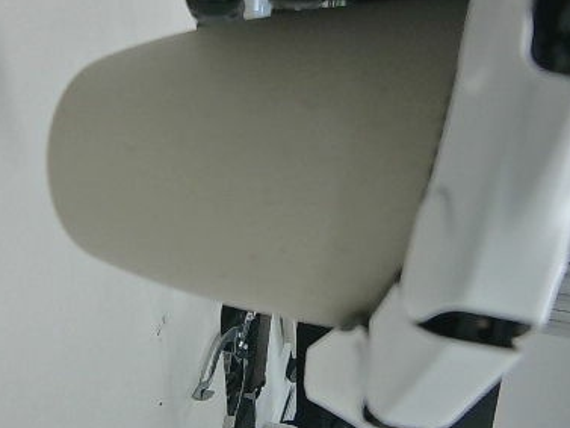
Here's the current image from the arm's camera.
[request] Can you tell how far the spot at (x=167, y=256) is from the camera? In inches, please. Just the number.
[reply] 5.2
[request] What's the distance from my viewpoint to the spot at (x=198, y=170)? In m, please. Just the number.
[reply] 0.121
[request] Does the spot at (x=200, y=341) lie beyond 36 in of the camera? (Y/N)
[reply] N.
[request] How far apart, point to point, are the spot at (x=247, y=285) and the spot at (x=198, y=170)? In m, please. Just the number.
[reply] 0.022
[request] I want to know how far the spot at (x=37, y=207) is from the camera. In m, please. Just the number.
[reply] 0.399
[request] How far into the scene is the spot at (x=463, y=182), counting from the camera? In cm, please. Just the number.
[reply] 8.1
